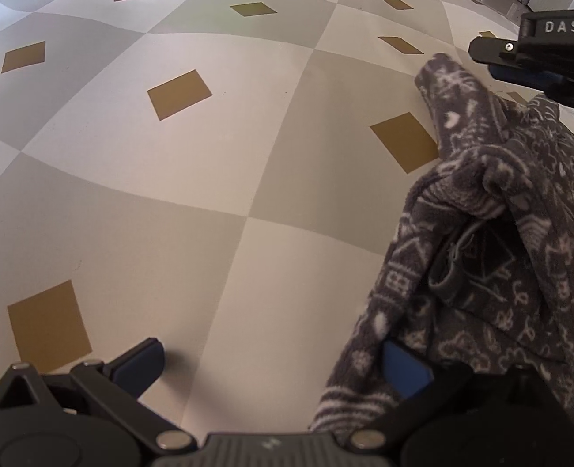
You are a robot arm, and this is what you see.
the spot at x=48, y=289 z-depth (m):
0.144
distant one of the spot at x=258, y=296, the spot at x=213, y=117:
spot at x=213, y=117
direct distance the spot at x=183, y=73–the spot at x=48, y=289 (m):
0.193
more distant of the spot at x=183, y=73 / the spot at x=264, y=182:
spot at x=183, y=73
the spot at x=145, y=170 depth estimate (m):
0.190
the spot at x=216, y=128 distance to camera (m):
0.209
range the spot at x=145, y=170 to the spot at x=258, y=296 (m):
0.107
